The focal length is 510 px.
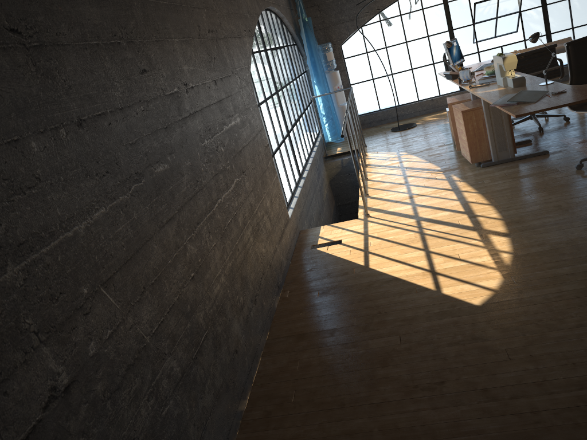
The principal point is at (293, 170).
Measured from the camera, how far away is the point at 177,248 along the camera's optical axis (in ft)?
6.66

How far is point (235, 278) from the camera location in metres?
2.60

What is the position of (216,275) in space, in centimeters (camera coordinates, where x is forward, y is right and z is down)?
(236, -36, 49)

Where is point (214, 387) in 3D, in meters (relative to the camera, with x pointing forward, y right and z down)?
(2.08, -0.33, 0.89)

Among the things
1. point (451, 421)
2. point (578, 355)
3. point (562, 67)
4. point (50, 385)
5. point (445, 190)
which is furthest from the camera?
point (562, 67)

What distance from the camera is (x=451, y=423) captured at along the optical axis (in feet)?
6.36

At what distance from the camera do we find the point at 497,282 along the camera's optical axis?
2.80 metres

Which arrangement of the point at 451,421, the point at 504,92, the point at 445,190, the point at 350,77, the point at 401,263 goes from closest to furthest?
the point at 451,421
the point at 401,263
the point at 504,92
the point at 445,190
the point at 350,77

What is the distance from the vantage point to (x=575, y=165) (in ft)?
13.4

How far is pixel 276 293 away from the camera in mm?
3279

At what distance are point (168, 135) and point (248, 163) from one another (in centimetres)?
115

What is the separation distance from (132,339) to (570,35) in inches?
672

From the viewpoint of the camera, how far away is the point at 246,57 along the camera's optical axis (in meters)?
3.91

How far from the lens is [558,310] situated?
7.97 ft

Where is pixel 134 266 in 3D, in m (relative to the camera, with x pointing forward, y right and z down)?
(1.69, -0.53, 0.32)

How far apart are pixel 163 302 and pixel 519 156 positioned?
3886 millimetres

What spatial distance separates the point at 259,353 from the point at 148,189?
127 centimetres

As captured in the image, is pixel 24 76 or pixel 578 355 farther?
pixel 578 355

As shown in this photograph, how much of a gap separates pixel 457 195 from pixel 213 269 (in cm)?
258

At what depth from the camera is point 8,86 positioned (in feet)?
4.26

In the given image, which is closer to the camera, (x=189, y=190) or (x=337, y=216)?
(x=189, y=190)

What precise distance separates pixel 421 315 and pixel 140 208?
5.37 feet

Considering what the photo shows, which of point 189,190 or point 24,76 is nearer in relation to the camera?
point 24,76
